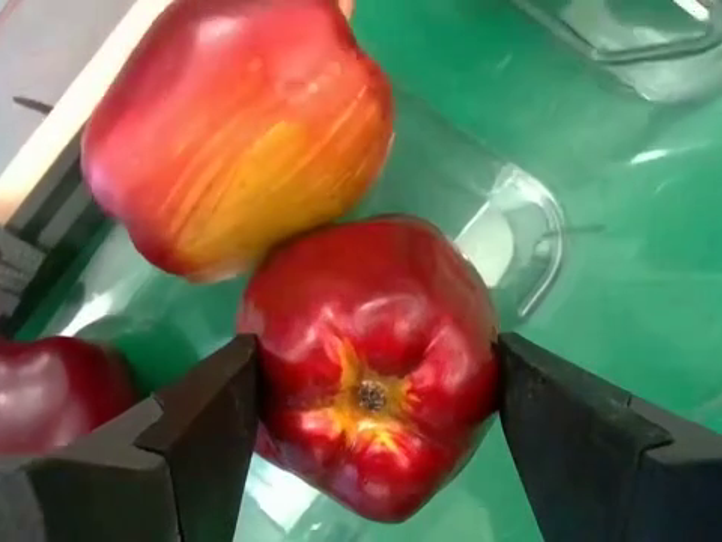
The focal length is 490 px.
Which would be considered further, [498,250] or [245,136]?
[498,250]

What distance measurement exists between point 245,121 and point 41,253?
110 mm

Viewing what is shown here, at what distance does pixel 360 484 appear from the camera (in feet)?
0.303

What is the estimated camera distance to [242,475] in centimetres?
8.6

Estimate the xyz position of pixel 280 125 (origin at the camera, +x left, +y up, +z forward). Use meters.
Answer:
(0.019, 0.033, 0.111)

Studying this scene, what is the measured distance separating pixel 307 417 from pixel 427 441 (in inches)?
0.93

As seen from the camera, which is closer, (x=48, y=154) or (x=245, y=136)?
(x=245, y=136)

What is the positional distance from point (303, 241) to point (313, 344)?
3.0 cm

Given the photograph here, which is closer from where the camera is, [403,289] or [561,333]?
[403,289]

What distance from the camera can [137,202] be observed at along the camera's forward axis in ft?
0.379

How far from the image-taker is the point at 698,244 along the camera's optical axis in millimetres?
183

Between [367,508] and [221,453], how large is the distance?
36 mm

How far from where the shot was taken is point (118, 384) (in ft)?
0.500

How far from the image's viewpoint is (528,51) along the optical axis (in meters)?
0.181

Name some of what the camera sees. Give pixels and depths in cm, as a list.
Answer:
- red-orange apple (233,128): 11.0 cm
- dark red apple (367,362): 9.3 cm

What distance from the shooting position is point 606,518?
6.7 cm

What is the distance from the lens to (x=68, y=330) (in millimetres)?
185

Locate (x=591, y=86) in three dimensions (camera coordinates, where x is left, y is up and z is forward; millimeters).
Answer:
(-84, 67, 181)
